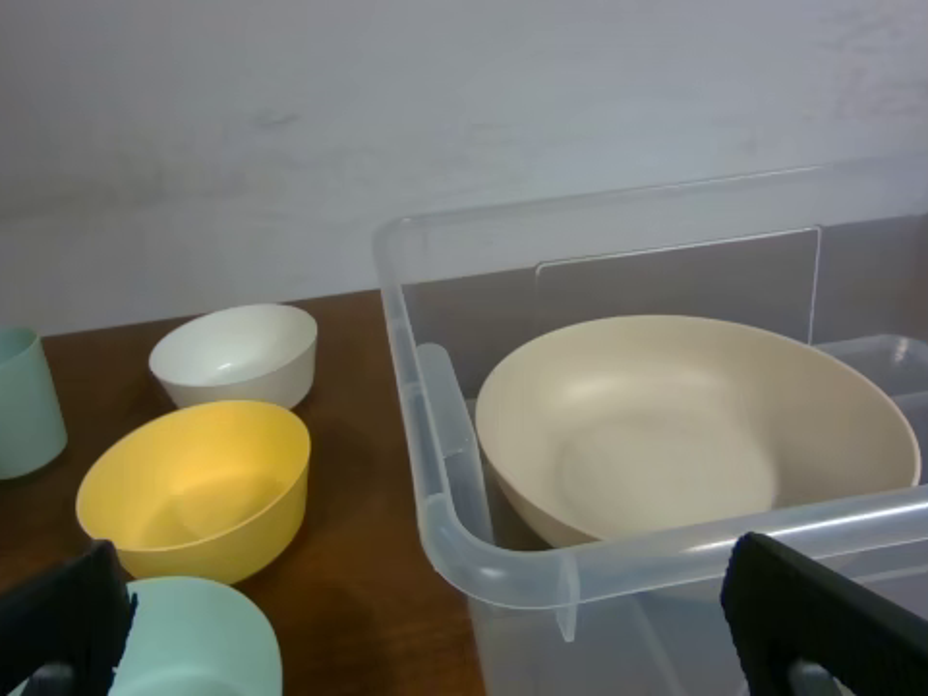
compared to the container @ [867, 258], the white bowl @ [240, 354] is more to the left in this shot.
For it to be horizontally centred in the picture, the yellow bowl @ [192, 492] would have to travel to the right.
The way the yellow bowl @ [192, 492] must go, vertically in the frame, to land at the container @ [867, 258] is up.
The way the white bowl @ [240, 354] must go, vertically in the frame, to land at the yellow bowl @ [192, 492] is down.
